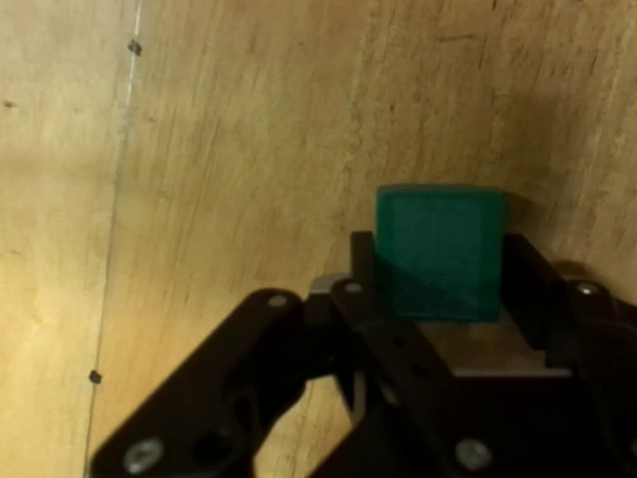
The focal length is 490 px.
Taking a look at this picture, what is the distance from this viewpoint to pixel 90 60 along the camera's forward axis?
0.702ft

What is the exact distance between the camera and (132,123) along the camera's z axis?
0.703 ft

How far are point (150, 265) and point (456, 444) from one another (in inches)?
7.10

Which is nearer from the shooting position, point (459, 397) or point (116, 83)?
point (459, 397)

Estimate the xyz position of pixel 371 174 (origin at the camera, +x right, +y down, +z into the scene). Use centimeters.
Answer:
(2.2, -2.6, 19.7)

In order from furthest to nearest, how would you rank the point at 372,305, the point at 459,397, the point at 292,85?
the point at 292,85 > the point at 372,305 > the point at 459,397

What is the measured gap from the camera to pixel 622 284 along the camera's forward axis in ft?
0.602

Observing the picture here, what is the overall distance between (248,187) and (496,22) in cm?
11.7

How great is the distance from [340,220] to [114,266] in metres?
0.105

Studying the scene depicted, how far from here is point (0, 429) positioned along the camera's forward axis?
250 millimetres

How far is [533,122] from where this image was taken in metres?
0.182

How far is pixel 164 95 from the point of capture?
0.210 meters

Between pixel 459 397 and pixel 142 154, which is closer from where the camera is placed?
pixel 459 397

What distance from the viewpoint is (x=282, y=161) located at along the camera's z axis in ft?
0.669

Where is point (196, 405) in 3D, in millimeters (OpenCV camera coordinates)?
(-21, 29, 87)

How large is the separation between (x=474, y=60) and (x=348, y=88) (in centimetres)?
4.9

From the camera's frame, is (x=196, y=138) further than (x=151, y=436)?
Yes

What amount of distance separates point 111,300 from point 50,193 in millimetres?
54

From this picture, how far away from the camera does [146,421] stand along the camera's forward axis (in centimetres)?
8.4

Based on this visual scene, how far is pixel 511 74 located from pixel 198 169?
0.434ft

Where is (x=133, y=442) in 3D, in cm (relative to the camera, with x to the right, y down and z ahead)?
(-2.9, 3.2, 8.0)

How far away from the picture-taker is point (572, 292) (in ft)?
0.378

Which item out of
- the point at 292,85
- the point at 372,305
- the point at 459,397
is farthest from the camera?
the point at 292,85
